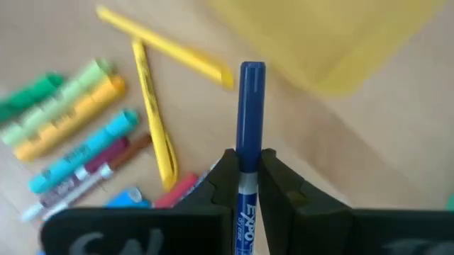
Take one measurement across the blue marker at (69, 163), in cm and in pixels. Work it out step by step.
True size ~ 12.2 cm
Opposite edges: (33, 191), (136, 113)
Size in the image = sqrt((136 - 33)**2 + (191 - 113)**2) = 129 px
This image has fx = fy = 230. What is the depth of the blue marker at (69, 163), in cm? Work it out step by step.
Depth = focal length * true size / size in the image = 230 * 12.2 / 129 = 21.8 cm
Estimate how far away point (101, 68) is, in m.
0.206
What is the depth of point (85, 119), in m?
0.209
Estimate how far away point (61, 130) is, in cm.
20.7
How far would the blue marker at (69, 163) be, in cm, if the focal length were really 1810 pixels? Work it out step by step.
Depth = focal length * true size / size in the image = 1810 * 12.2 / 129 = 171.2 cm
